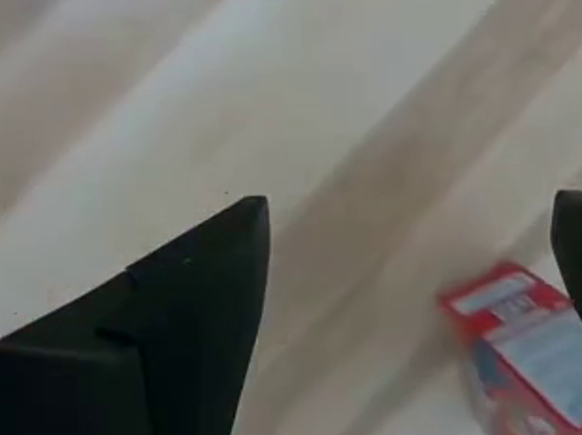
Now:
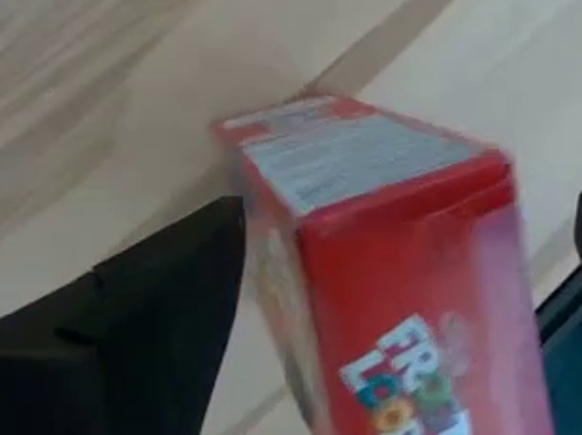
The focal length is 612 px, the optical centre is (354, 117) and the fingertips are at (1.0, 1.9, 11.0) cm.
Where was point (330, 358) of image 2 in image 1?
out of view
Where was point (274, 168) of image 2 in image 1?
[534, 374]
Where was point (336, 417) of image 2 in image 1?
out of view
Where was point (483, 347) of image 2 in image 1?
out of view
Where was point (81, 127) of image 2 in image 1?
[352, 315]
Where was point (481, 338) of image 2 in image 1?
out of view
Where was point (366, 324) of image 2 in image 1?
out of view
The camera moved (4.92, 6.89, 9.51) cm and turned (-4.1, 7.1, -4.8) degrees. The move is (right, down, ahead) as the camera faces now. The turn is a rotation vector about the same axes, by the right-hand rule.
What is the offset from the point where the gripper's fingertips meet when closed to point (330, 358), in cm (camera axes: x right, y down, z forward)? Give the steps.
Match in image 1: out of view, so can't triangulate
Depth ≈ 11.7 cm
Right of the camera = (x - centre x) * depth / focal length = (330 - 354) * 11.7 / 612 = -0.5 cm
Down from the camera = (y - centre y) * depth / focal length = (358 - 117) * 11.7 / 612 = 4.6 cm
From the fingertips = (right, down, depth) - fingertips = (-0.5, 4.6, 11.7) - (1.0, 1.9, 11.0) = (-1.5, 2.7, 0.7) cm
Between the fingers? no
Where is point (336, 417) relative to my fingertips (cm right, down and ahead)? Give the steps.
Match in image 1: out of view, so can't triangulate
Depth ≈ 11.9 cm
Right of the camera = (x - centre x) * depth / focal length = (336 - 354) * 11.9 / 612 = -0.4 cm
Down from the camera = (y - centre y) * depth / focal length = (417 - 117) * 11.9 / 612 = 5.8 cm
From the fingertips = (right, down, depth) - fingertips = (-0.4, 5.8, 11.9) - (1.0, 1.9, 11.0) = (-1.4, 3.9, 0.9) cm
Between the fingers? no
